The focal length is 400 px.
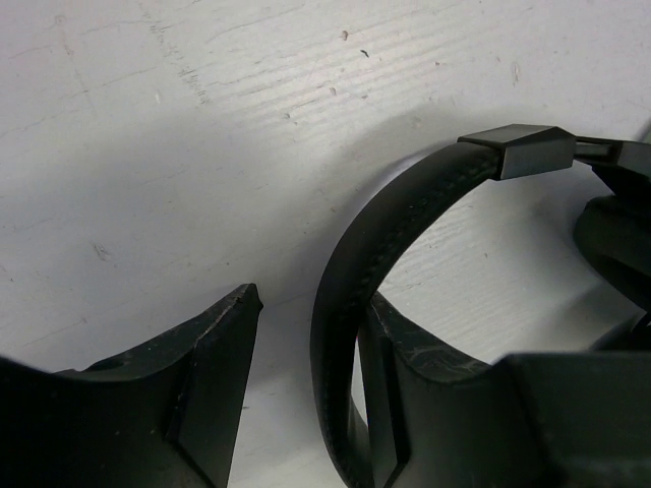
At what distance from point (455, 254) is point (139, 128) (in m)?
0.127

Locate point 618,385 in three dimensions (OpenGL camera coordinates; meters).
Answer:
(0.025, -0.011, -0.033)

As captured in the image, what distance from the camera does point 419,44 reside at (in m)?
0.141

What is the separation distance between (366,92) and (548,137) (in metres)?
0.061

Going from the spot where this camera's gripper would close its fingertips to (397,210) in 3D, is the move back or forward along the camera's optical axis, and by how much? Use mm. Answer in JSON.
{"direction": "back", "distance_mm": 29}

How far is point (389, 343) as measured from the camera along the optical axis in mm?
89

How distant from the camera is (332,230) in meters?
0.151

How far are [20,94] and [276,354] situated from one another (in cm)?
12.2

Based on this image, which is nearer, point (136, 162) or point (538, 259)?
point (136, 162)

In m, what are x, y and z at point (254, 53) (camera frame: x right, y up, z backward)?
(-0.021, 0.064, -0.131)

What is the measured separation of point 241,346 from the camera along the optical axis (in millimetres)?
135

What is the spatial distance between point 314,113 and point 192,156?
0.146 ft

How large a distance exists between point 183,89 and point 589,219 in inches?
6.40

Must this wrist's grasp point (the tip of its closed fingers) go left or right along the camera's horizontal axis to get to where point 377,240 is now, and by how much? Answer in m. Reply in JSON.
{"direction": "right", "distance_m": 0.023}

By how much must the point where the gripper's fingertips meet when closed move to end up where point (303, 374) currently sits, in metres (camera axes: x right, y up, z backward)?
(0.000, -0.035, -0.013)

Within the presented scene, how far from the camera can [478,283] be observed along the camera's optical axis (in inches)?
6.68

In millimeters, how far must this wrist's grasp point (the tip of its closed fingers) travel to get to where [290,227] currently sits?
25

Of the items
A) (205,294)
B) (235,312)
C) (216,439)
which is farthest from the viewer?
(205,294)

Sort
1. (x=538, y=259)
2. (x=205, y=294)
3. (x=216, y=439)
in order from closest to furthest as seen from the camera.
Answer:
1. (x=216, y=439)
2. (x=205, y=294)
3. (x=538, y=259)

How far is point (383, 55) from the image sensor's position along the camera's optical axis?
0.459 ft

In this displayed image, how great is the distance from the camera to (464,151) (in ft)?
0.403

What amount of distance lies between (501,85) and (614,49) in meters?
0.051

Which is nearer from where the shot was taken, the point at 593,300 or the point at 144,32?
the point at 144,32

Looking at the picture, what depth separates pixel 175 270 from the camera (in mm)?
143

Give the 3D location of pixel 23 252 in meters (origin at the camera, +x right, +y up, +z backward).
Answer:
(-0.097, -0.002, -0.131)

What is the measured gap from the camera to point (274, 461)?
169mm

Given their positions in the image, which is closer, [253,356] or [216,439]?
[216,439]
